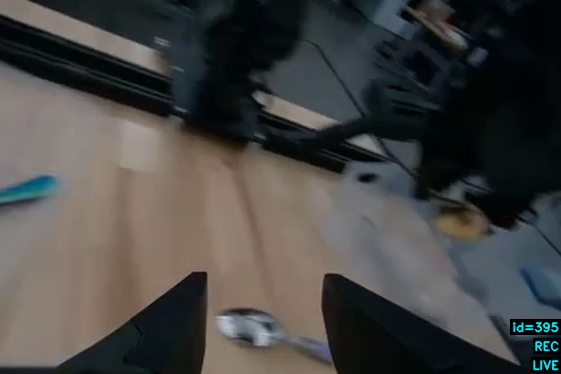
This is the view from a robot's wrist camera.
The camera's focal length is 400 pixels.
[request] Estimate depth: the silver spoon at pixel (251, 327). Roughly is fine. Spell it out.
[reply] thirty-two centimetres
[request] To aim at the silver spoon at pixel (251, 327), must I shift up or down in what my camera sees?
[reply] down
